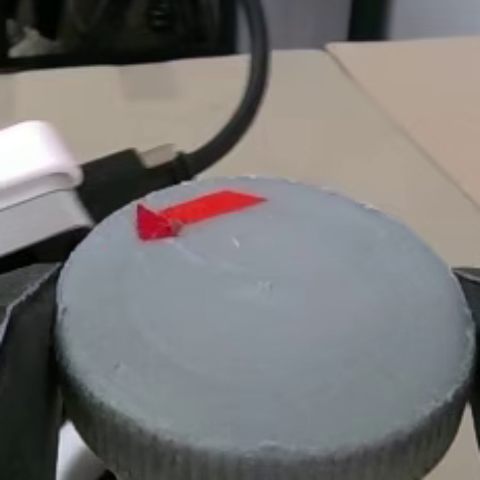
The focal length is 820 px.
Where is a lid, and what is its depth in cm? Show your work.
Position in the image: (264, 339)
Edges: (59, 353), (474, 353)
Span in pixels = 474 − 59 = 415 px
True span ≈ 4.4 cm
Distance from the camera = focal length × true span ÷ span in pixels = 820 × 4.4 ÷ 415 = 8.7 cm
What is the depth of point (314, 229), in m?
0.106
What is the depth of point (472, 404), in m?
0.094
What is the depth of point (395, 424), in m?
0.079
